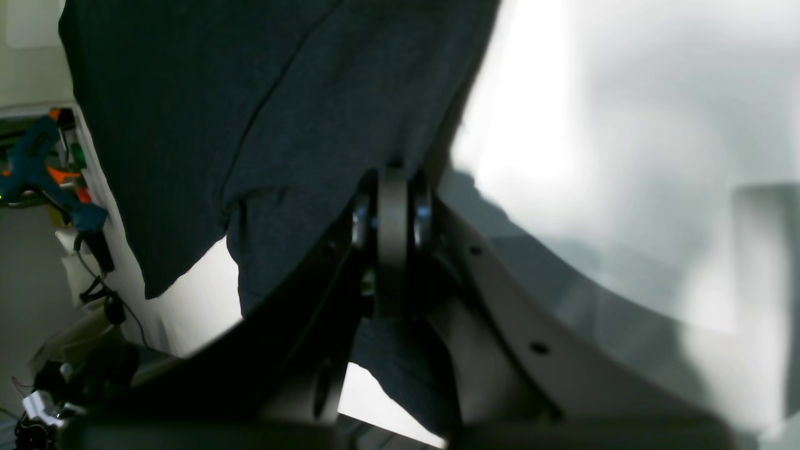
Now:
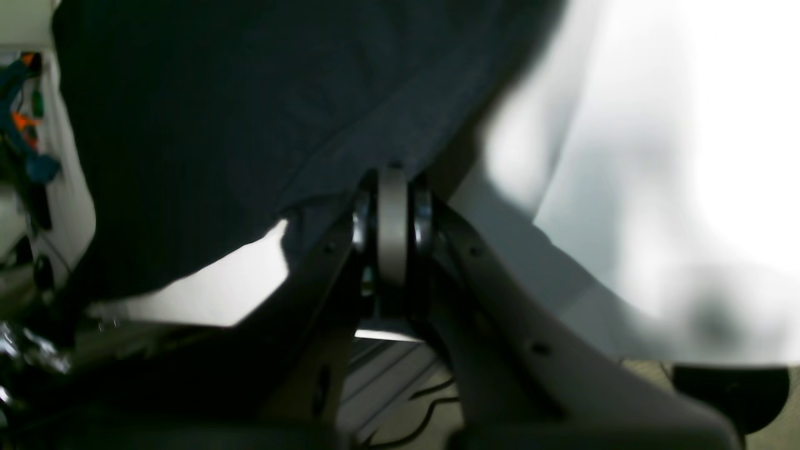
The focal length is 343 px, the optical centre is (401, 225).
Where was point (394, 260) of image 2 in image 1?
moved
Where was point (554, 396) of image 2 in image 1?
on the gripper
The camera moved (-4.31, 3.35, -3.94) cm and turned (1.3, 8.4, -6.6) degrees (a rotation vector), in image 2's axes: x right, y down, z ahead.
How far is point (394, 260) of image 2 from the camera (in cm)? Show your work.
Match in image 1: it moved, so can't triangulate
Depth by eye ≈ 9.4 cm
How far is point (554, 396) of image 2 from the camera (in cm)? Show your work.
Match in image 1: it moves with the camera, so can't triangulate
Depth by eye ≈ 5.0 cm
